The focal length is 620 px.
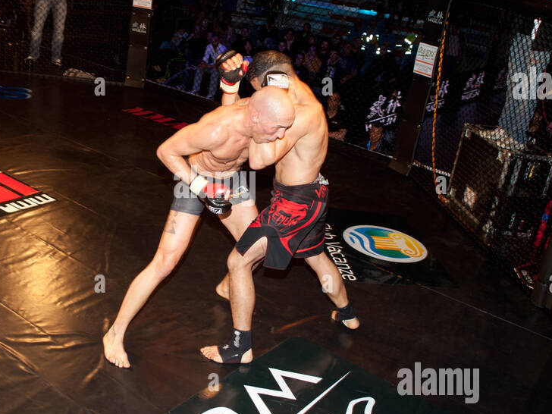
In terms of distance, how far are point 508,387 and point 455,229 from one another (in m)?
2.26

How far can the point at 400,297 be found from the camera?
4.39 metres

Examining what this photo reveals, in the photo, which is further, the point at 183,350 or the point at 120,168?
the point at 120,168

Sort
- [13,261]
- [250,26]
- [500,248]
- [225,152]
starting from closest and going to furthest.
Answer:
1. [225,152]
2. [13,261]
3. [500,248]
4. [250,26]

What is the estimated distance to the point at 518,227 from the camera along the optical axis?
556cm

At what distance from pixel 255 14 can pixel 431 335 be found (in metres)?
7.61

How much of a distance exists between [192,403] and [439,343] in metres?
1.70

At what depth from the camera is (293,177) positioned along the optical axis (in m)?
3.39

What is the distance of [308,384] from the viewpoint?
10.8ft

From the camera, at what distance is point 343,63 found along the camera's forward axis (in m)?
8.28

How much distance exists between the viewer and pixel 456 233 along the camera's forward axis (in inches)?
223

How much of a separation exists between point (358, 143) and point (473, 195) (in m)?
2.14

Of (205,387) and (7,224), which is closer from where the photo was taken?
(205,387)

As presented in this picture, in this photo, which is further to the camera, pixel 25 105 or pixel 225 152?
pixel 25 105

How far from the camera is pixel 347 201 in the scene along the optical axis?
5856mm

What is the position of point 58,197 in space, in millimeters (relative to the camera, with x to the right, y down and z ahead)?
(-1749, -77, 4841)

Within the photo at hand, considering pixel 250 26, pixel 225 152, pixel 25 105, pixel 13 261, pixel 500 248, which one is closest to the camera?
pixel 225 152

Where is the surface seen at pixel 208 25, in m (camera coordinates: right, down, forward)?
(-0.97, -2.57, 8.78)

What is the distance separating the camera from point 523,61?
593 cm

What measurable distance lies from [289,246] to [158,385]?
3.24 feet

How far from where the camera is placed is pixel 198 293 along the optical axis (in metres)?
3.95

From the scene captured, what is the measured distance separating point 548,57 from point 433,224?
1.77m

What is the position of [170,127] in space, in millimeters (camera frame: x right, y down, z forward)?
(-1212, -912, 7000)
